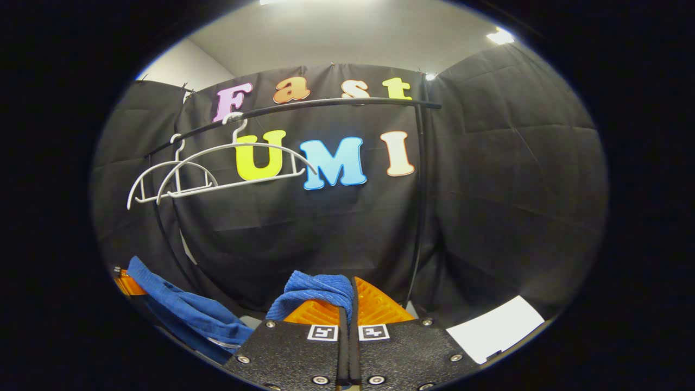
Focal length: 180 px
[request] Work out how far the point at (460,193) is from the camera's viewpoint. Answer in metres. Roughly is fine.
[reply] approx. 0.78 metres
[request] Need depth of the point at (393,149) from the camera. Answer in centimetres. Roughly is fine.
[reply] approx. 97 centimetres
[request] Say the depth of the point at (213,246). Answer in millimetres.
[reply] approx. 728 millimetres
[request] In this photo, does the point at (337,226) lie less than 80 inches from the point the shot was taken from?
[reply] yes
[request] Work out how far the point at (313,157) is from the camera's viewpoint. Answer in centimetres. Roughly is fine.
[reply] approx. 93 centimetres
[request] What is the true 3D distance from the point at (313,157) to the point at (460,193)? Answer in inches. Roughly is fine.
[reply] approx. 33 inches
